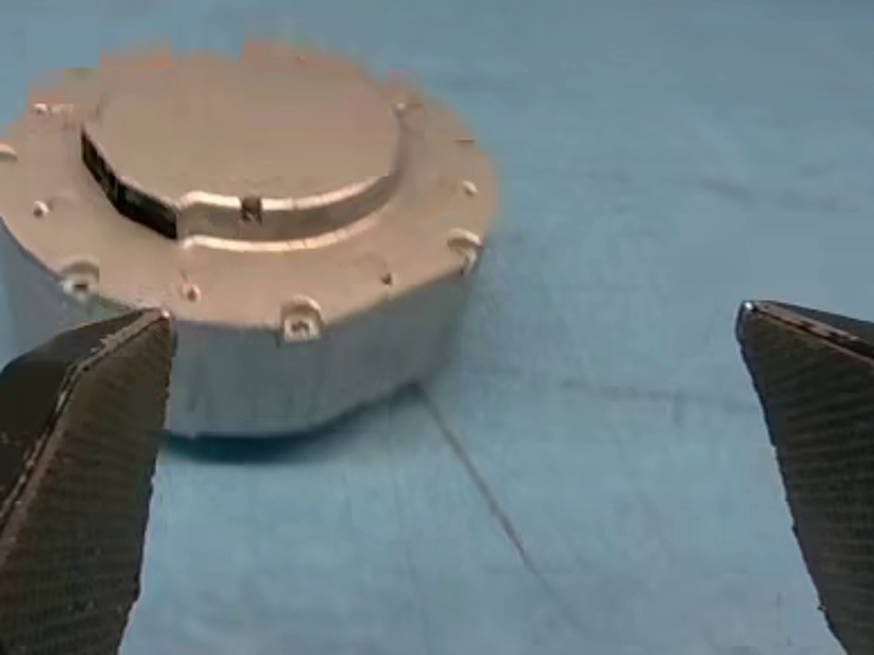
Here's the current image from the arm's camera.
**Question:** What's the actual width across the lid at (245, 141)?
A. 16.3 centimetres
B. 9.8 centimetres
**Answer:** B.

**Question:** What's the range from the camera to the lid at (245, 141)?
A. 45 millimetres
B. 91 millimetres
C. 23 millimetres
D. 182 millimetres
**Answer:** D.

